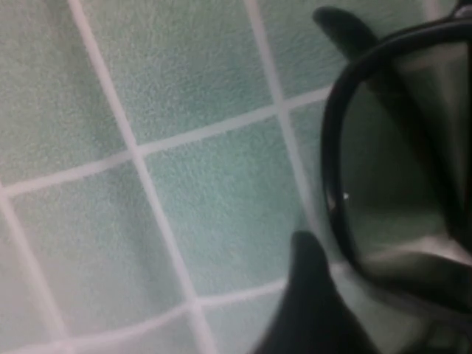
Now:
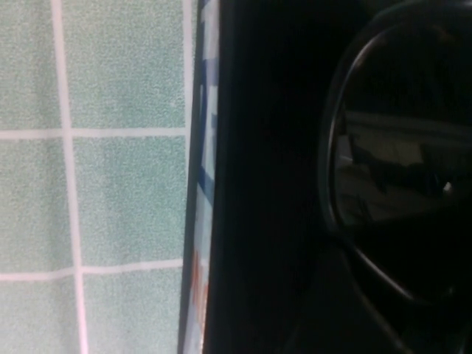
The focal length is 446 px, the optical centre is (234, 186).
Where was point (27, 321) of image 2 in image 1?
out of view
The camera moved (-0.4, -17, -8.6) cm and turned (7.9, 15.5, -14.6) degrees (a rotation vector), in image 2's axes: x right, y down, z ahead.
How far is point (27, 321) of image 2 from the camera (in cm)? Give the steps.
Match in image 1: out of view, so can't triangulate
Depth by eye: about 16.8 cm
